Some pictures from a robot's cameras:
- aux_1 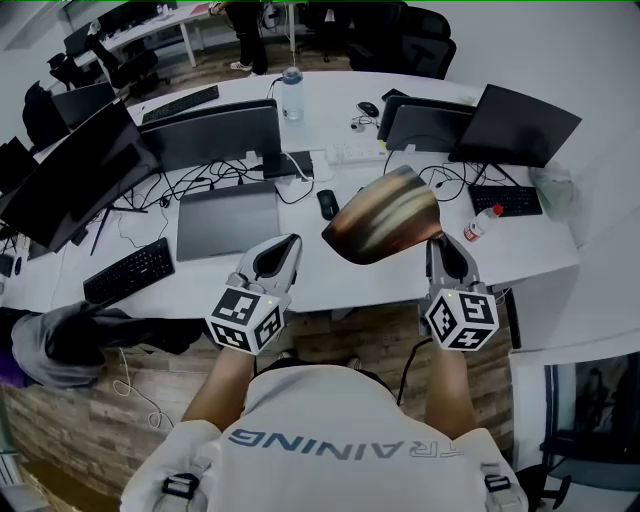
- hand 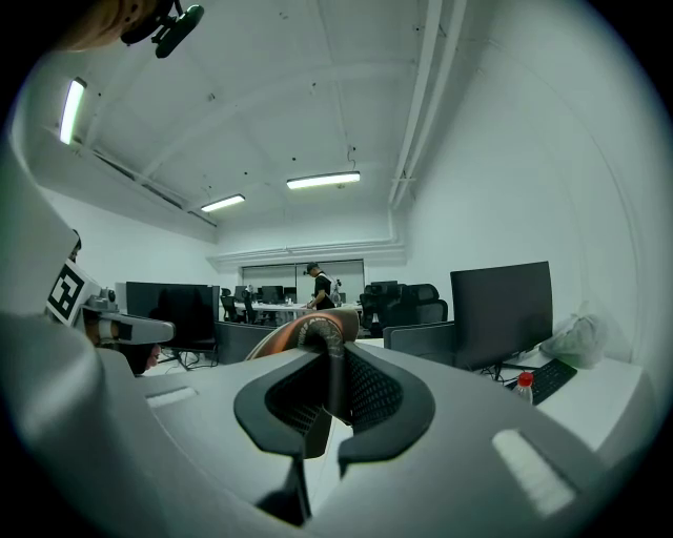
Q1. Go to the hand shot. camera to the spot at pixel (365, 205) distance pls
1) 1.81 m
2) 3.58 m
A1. 2

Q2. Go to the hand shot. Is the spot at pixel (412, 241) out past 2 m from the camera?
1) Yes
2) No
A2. 1

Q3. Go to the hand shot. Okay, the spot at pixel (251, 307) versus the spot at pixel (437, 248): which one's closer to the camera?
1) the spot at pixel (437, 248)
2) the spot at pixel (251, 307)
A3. 1

